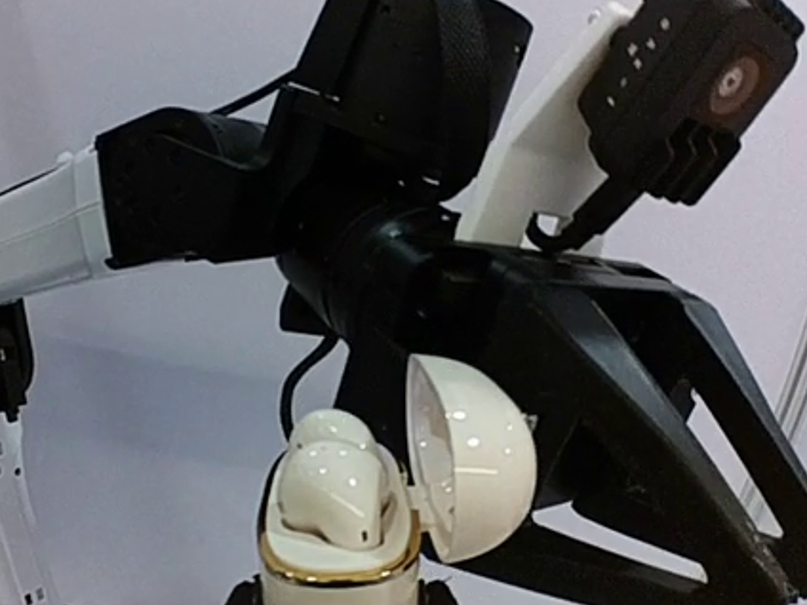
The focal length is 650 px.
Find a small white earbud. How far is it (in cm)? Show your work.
Pixel: (332, 486)
Edges: (277, 489), (384, 499)
Size in the image = sqrt((384 - 277)^2 + (499 - 489)^2) = 107 px
True size ≈ 1.4 cm
Distance from the camera = focal length * true size / size in the image = 650 * 1.4 / 107 = 8.5 cm
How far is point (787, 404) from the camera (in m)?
0.654
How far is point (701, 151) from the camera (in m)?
0.128
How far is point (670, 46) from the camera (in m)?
0.112
